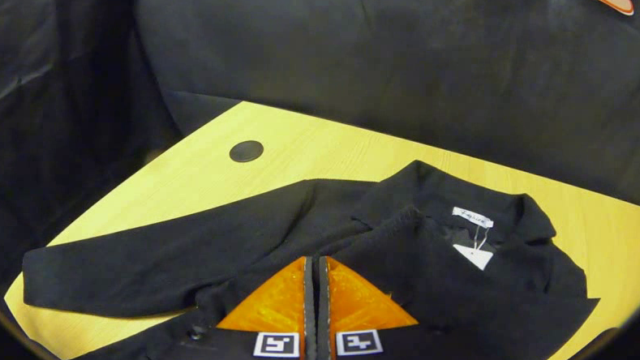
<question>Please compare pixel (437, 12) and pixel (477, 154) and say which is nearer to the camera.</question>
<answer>That's pixel (437, 12).</answer>
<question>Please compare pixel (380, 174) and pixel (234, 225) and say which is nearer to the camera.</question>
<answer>That's pixel (234, 225).</answer>
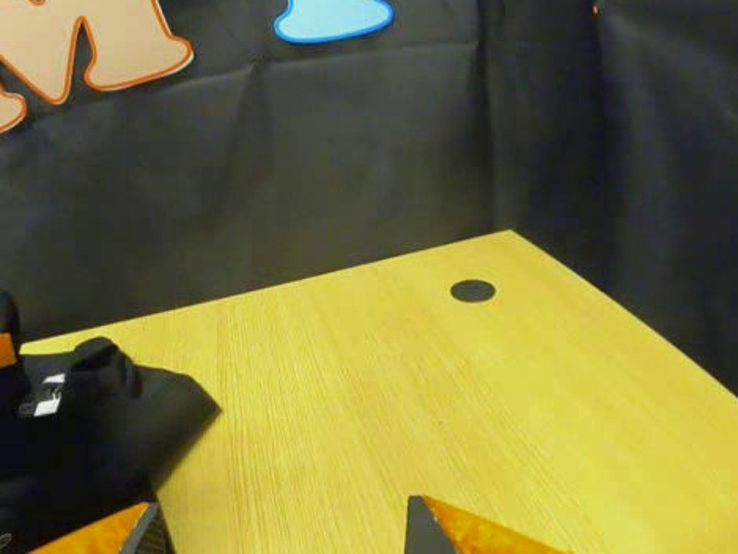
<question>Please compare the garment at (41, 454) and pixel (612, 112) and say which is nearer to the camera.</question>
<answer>That's the garment at (41, 454).</answer>
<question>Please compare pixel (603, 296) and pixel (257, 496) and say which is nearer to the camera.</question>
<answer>That's pixel (257, 496).</answer>
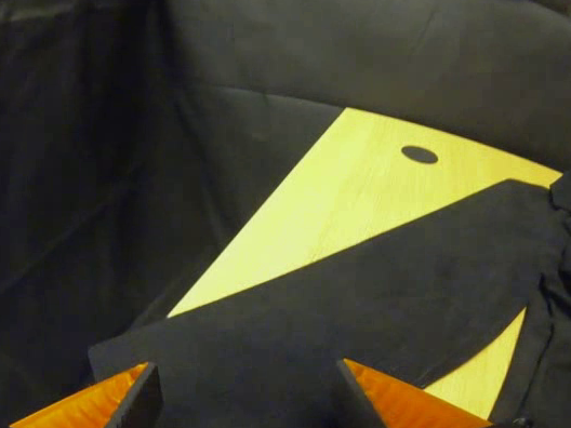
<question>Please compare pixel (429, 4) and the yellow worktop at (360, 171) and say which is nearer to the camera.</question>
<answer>That's the yellow worktop at (360, 171).</answer>
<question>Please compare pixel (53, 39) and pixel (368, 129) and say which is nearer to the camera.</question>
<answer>That's pixel (53, 39).</answer>
